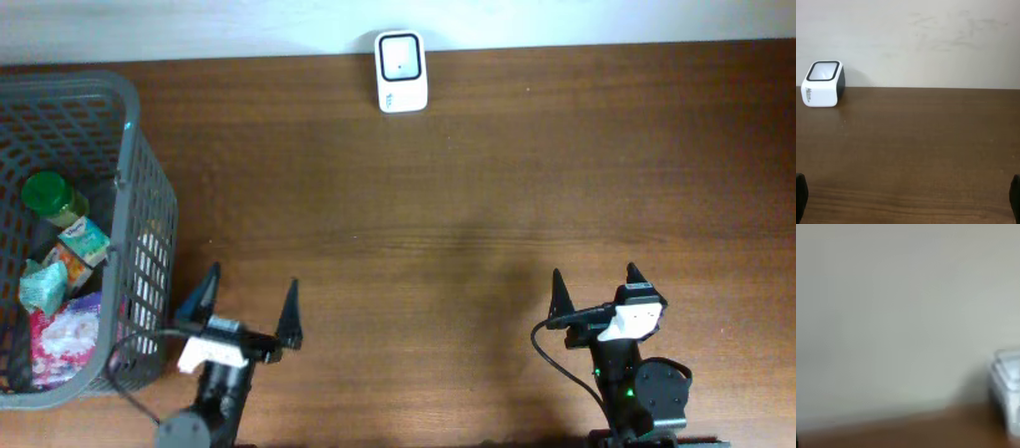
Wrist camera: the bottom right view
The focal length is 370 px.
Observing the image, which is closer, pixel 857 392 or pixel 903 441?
pixel 903 441

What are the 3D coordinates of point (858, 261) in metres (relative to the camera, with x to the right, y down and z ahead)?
(-0.076, -0.120, 0.614)

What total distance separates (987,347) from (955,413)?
147 millimetres

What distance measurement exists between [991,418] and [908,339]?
7.72 inches

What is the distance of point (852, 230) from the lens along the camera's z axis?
0.60 m

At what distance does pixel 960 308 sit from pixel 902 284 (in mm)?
110

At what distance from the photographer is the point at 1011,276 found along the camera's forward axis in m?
0.64

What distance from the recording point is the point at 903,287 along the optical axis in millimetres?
631

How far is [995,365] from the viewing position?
2.014 feet

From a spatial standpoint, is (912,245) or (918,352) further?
(918,352)

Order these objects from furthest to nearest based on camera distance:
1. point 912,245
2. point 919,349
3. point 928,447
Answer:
point 919,349 → point 912,245 → point 928,447

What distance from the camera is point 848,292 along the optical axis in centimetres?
62.7

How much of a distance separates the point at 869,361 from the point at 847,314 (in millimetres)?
89

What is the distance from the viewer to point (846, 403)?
26.93 inches

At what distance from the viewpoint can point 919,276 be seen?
627mm

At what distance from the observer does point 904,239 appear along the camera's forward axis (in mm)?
608

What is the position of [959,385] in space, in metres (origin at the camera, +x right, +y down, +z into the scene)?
(0.096, 0.091, 0.694)

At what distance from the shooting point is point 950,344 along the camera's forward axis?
66.8cm

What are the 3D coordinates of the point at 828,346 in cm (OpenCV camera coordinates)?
(-12.5, 1.5, 65.2)

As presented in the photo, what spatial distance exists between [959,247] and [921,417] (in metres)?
0.28

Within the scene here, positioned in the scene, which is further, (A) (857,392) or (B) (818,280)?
(A) (857,392)

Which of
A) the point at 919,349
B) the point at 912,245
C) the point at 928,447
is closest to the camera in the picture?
the point at 928,447

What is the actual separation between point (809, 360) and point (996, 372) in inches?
12.02
